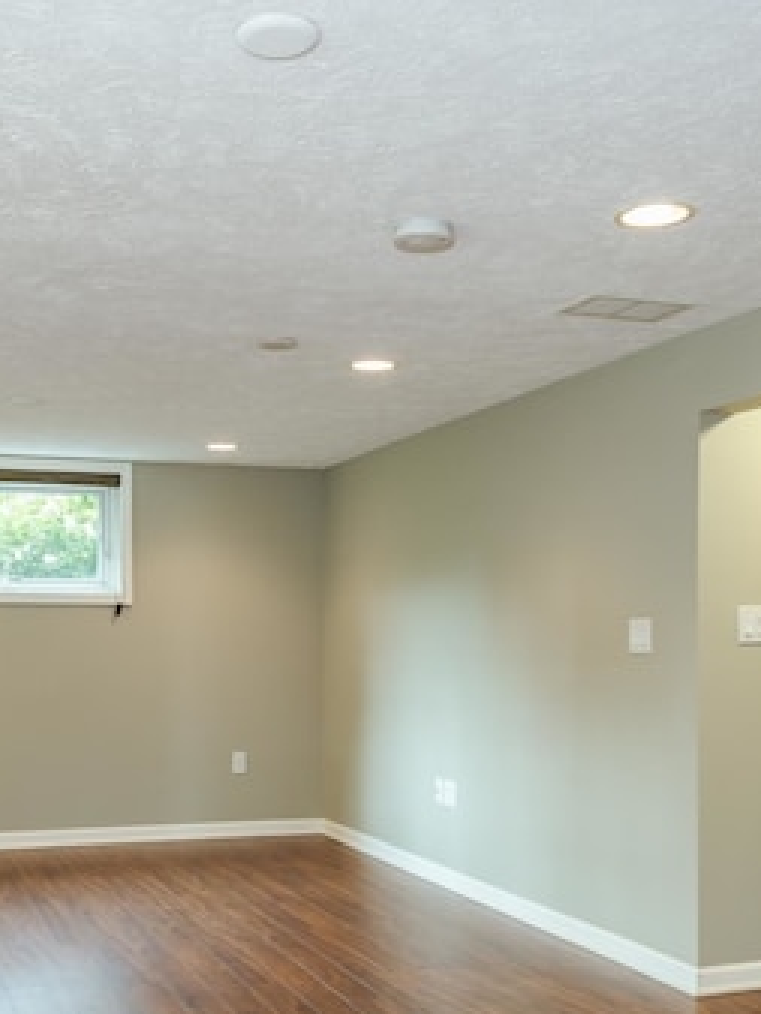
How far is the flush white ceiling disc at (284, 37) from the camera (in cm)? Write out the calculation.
Endpoints: (234, 37), (323, 37)
Physical size ≈ 14.7 cm
Size in the image = 323 - 234 = 89 px
Focal length ≈ 1240 px
Depth = focal length · physical size / size in the image = 1240 · 14.7 / 89 = 204.8 cm
